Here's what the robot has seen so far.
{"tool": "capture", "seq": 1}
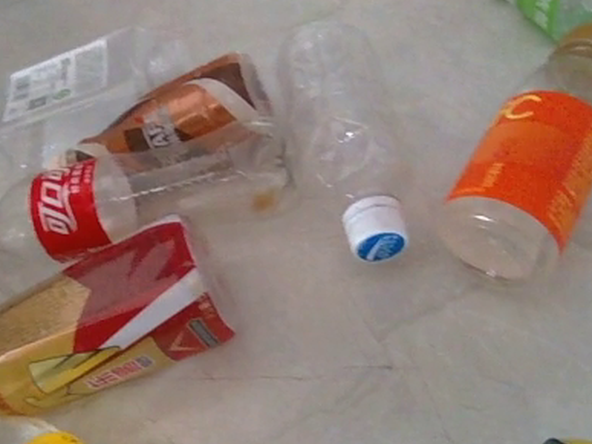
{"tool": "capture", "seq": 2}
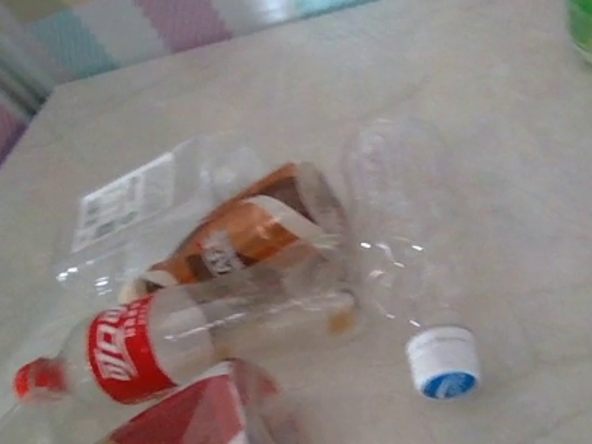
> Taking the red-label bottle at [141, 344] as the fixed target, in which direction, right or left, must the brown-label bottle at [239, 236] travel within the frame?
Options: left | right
left
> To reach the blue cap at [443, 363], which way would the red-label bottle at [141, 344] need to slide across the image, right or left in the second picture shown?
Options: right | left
right
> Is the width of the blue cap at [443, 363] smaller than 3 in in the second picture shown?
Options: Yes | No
Yes
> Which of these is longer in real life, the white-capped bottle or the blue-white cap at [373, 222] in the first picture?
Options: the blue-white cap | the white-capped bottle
the white-capped bottle
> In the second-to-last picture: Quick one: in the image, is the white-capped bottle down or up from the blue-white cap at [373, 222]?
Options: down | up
up
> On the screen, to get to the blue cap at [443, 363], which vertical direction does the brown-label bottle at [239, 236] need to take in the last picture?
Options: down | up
down
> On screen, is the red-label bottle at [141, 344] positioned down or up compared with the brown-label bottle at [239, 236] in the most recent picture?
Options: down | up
down
